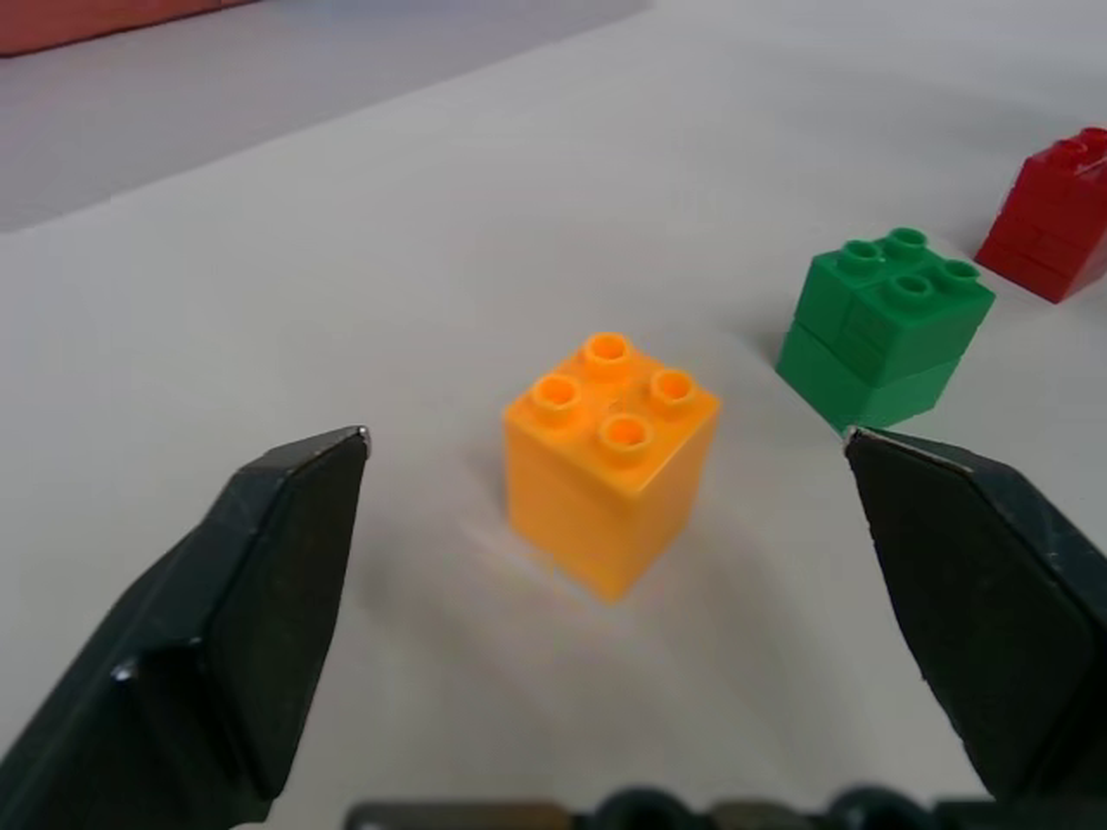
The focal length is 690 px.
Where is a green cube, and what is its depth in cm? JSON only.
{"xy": [827, 384], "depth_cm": 17.2}
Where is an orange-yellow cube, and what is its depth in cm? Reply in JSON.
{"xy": [609, 436], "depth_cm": 12.0}
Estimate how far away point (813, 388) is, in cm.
17.7
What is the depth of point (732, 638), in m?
0.134
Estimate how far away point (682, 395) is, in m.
0.129
